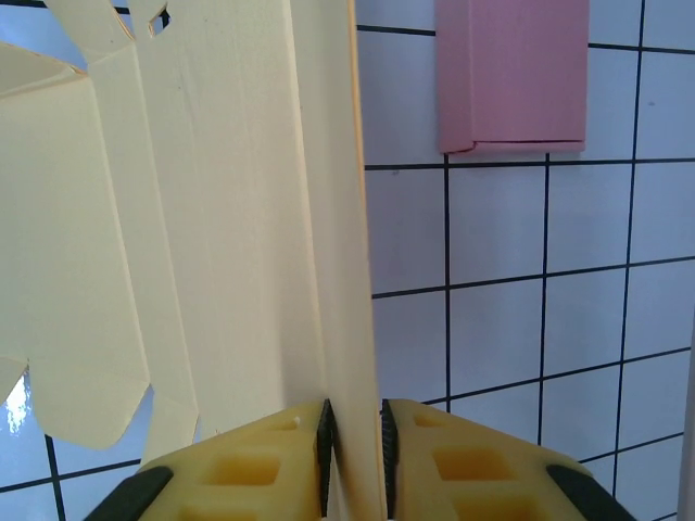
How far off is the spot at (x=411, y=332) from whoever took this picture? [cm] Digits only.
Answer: 35.4
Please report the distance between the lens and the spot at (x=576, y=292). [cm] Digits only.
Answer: 40.2
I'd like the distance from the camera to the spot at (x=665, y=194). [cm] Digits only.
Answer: 41.9
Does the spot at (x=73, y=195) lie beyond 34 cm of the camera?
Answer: No
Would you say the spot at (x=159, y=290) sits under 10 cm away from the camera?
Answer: No
